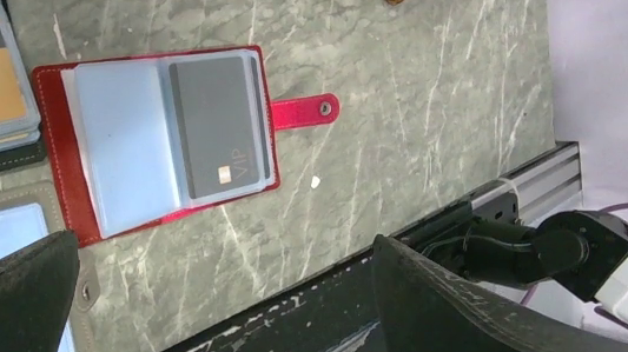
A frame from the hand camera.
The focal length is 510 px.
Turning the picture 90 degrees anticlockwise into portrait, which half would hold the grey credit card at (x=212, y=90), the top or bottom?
bottom
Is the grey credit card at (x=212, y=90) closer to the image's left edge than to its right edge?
yes
